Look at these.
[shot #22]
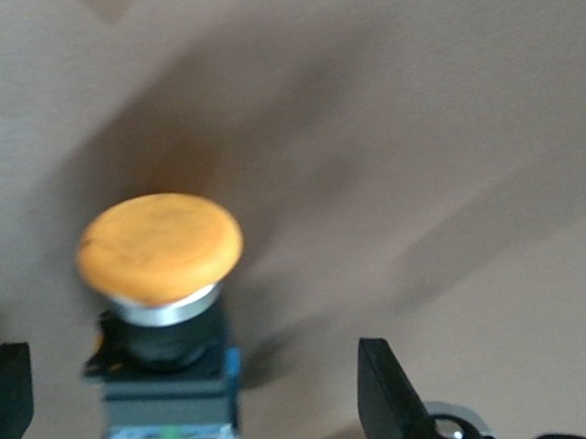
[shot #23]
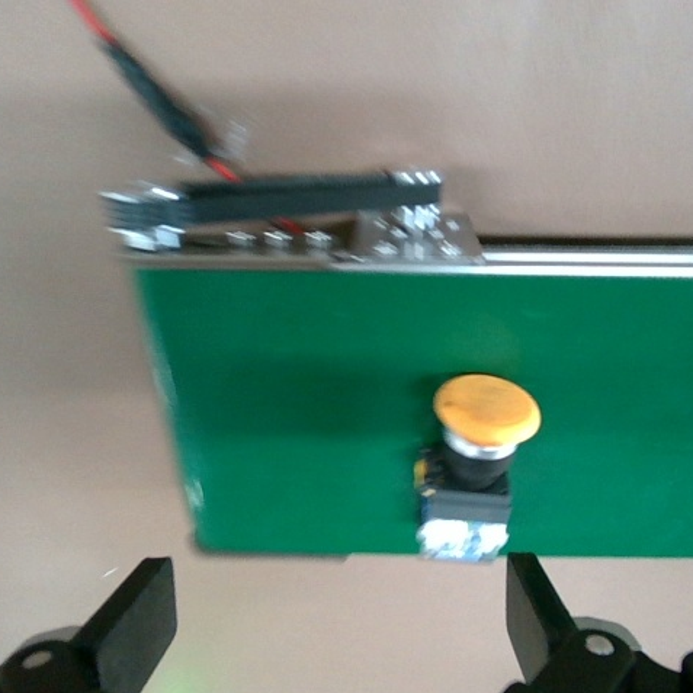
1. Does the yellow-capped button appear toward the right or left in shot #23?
Right.
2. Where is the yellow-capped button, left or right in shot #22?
Left.
